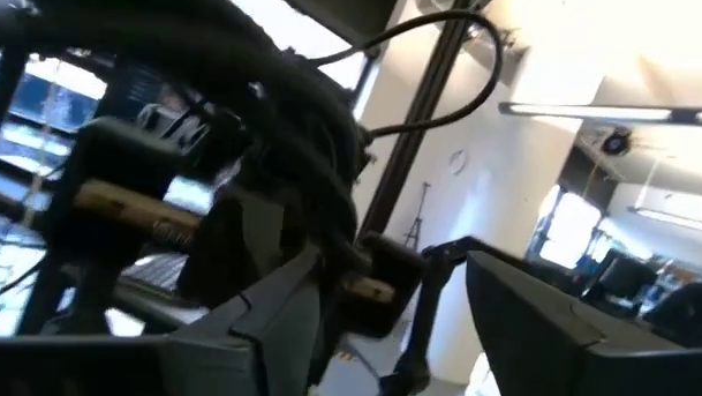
* **pixel 420,59 camera distance:** 11 ft
* **estimated depth of pixel 128,118:** 3 ft
* **pixel 379,62 depth estimate:** 11 ft
* **pixel 472,224 distance from viewpoint:** 11 ft
* **larger camera distance pixel 146,275 or pixel 286,17:** Pixel 286,17
* **camera-to-pixel 526,124 distance:** 10 ft
* **point-to-point distance pixel 420,59–pixel 286,17:** 4 ft
